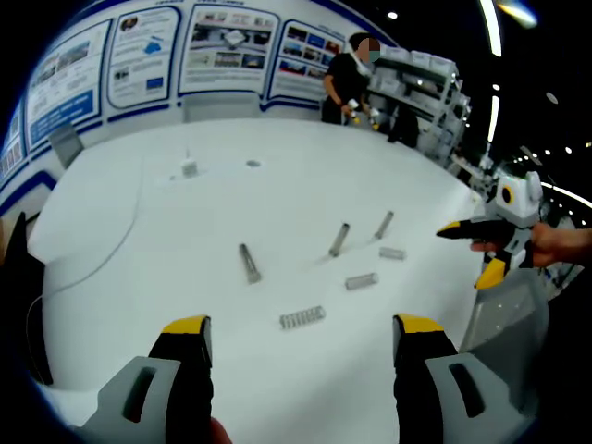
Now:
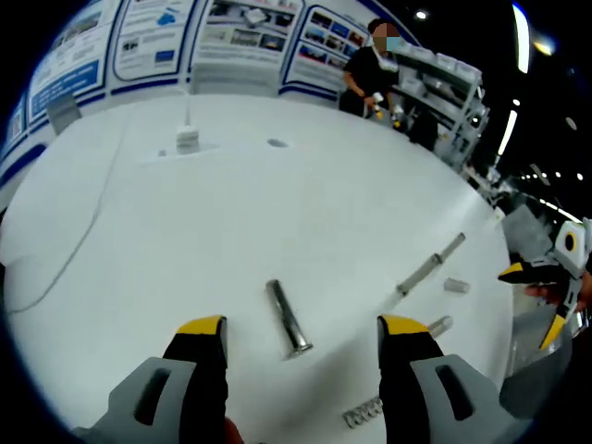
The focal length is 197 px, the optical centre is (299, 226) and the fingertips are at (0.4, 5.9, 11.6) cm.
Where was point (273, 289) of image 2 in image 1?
[243, 255]
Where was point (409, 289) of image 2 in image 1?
[340, 252]
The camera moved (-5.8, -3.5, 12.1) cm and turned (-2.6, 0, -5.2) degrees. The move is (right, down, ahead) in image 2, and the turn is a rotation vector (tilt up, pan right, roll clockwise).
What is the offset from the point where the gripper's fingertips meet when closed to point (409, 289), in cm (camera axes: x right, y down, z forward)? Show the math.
Same point in image 1: (340, 252)
Lens distortion: too large to triangulate
Depth ~ 17.5 cm
Right of the camera ~ 11.5 cm
Down from the camera ~ 6.7 cm
Offset = (right, down, depth) - fingertips = (11.5, 6.7, 17.5) - (0.4, 5.9, 11.6) = (11.1, 0.8, 5.9) cm
Would the fingertips close on that exact spot? no
